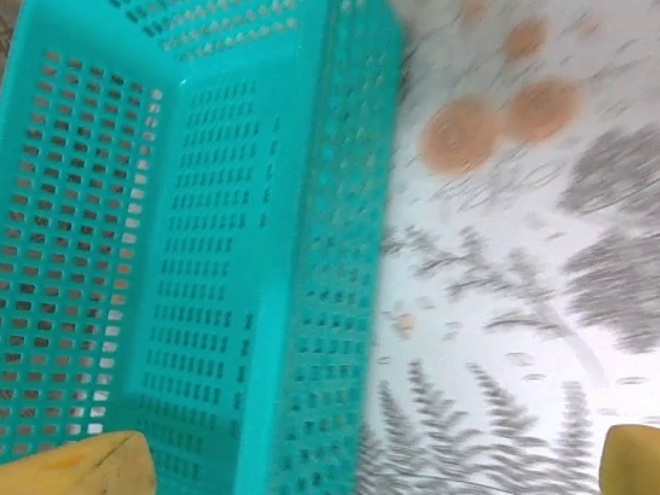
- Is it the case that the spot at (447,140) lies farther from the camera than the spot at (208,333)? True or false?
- False
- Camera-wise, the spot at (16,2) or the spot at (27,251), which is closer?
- The spot at (27,251)
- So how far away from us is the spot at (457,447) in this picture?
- Approx. 239 mm
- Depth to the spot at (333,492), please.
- Approx. 243 mm
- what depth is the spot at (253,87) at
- Approx. 370 mm
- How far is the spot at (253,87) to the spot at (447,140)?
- Approx. 156 mm
